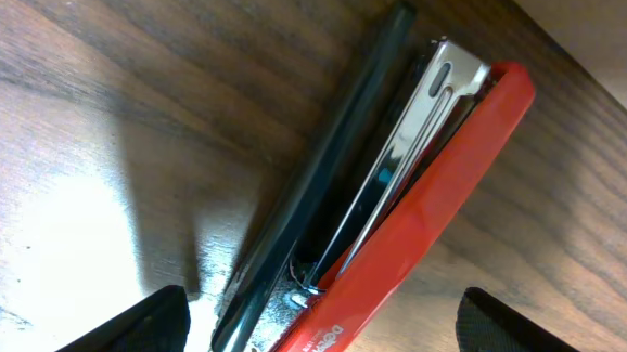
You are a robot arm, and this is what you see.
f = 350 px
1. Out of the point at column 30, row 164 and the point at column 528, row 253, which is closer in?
The point at column 30, row 164 is nearer the lens.
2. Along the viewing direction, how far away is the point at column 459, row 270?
112 millimetres, roughly.
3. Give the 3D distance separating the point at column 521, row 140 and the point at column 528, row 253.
~40 millimetres
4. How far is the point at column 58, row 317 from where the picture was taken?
About 99 millimetres from the camera.
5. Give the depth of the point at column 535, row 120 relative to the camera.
Approximately 100 millimetres.
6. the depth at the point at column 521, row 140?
I'd say 101 millimetres.
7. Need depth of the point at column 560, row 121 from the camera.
Depth: 101 millimetres.
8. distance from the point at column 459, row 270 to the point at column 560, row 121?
I'd say 54 millimetres.
